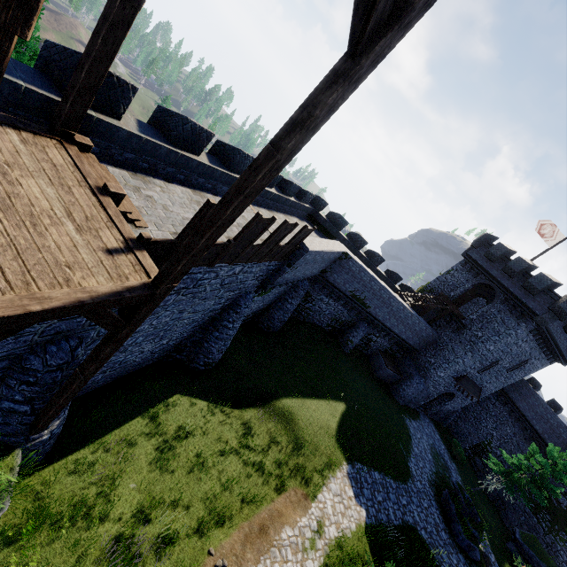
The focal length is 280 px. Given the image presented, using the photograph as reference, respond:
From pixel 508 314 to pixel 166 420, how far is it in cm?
2914

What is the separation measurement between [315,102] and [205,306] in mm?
9736

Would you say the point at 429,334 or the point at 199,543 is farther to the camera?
the point at 429,334

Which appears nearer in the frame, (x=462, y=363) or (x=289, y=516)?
(x=289, y=516)

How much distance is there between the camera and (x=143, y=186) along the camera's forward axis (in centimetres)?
814

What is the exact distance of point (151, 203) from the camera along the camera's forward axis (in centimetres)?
788

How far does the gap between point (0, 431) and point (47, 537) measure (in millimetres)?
3004

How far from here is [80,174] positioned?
544 centimetres

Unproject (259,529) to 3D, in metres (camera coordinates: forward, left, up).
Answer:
(10.62, 0.91, -9.21)

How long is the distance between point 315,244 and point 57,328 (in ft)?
36.9

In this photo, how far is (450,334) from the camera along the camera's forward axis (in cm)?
2867

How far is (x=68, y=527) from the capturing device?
24.6ft

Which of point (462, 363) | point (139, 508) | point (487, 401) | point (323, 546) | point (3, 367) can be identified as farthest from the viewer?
point (487, 401)

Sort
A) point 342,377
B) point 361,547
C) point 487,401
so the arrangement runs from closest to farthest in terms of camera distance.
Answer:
1. point 361,547
2. point 342,377
3. point 487,401

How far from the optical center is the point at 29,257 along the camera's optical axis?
3.70 meters

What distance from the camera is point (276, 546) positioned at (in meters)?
10.3

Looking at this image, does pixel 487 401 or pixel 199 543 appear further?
pixel 487 401

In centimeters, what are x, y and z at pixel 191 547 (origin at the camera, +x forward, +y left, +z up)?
(904, 292, -840)

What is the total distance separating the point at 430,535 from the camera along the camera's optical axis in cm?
1686

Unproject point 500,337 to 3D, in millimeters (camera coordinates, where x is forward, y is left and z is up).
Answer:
(25438, -19515, -4889)

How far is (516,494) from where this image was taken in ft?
97.7

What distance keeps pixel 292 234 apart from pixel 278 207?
202cm

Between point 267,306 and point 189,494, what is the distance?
13.4 meters
